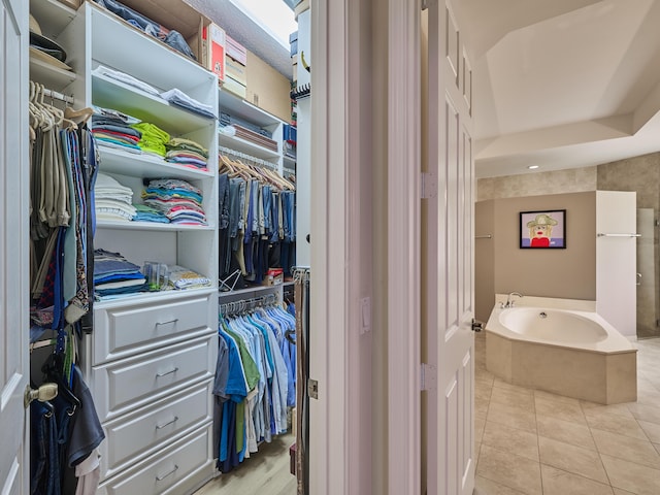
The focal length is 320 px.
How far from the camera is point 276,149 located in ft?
7.83

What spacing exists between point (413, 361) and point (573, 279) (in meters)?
4.21

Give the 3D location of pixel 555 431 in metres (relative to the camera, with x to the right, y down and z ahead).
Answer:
(1.60, 1.31, 2.26)

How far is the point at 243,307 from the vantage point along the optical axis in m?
2.23

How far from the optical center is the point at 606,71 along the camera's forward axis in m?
2.38

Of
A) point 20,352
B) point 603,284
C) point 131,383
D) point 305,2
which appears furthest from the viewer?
point 603,284

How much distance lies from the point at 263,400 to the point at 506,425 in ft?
5.89

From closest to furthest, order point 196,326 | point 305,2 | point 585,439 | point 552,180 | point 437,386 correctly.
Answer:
point 437,386
point 305,2
point 196,326
point 585,439
point 552,180

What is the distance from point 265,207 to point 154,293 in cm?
85

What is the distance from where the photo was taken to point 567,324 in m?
3.66

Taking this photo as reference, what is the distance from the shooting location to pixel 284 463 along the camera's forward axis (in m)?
1.94

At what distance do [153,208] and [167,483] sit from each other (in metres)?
1.39

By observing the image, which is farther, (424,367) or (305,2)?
(305,2)

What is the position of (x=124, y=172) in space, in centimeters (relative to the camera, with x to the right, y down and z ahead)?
(-111, -40, 172)

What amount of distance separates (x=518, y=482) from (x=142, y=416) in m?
2.04

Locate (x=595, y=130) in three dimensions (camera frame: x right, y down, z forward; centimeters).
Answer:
(273, -120, 327)

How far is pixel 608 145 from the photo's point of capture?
346 centimetres

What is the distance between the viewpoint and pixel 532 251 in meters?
4.34

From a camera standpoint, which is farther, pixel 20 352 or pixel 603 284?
pixel 603 284

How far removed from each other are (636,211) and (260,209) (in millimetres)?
4951

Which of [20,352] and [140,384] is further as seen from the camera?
[140,384]

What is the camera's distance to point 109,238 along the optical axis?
1681 millimetres

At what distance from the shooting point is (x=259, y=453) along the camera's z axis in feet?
6.64
